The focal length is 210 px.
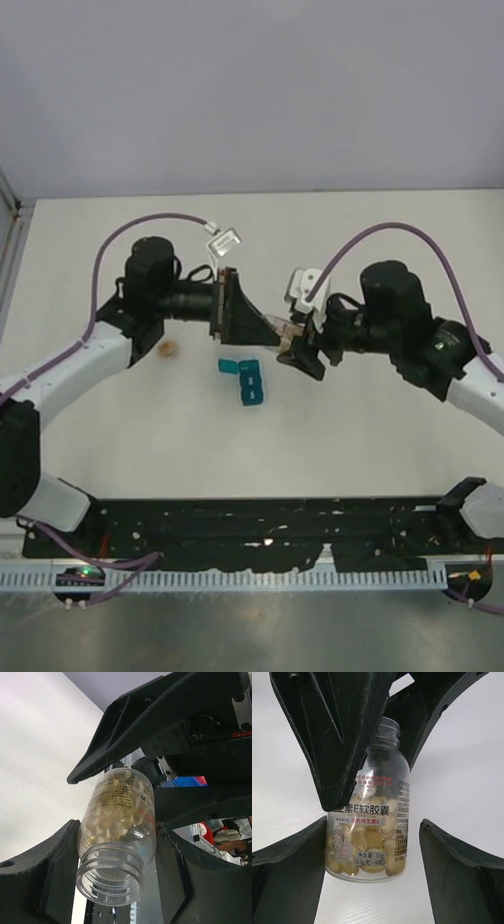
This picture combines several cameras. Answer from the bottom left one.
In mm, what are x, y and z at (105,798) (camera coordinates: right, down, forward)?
(-13, 0, 130)

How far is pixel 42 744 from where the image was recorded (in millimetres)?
431

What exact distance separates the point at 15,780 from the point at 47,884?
0.328 meters

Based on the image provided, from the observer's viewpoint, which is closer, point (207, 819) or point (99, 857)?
point (99, 857)

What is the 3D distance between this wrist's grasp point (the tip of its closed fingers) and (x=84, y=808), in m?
0.322

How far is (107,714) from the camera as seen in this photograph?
16.5cm

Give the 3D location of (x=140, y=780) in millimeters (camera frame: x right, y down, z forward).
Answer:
(11, -13, 152)

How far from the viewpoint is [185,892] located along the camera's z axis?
7.7 cm

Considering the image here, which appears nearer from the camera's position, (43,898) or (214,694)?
(43,898)

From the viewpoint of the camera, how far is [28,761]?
0.388 m

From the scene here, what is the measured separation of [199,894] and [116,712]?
0.147 meters

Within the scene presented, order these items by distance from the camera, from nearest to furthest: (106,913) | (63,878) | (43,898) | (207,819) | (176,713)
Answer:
(43,898) < (63,878) < (176,713) < (207,819) < (106,913)

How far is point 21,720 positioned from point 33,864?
1.401 ft

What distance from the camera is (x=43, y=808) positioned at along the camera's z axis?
1.241 feet

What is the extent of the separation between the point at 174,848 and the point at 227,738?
0.298 feet

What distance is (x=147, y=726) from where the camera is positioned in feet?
0.410

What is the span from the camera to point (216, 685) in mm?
105

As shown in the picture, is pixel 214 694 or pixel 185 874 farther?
pixel 214 694

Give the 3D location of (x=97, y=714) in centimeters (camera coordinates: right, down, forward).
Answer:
(-8.9, -26.6, 65.2)

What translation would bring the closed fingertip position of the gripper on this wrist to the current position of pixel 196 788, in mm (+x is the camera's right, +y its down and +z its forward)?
(67, -27, 30)

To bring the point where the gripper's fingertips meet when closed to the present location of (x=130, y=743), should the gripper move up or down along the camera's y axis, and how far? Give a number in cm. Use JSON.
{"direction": "up", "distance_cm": 5.4}

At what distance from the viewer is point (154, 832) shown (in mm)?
129

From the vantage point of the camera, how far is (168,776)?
0.211 meters

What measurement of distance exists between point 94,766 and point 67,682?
1.860 ft

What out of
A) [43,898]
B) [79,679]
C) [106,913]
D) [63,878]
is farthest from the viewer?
[79,679]

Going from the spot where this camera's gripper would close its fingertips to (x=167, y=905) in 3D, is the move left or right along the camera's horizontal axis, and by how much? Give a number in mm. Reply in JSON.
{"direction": "right", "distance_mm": 28}
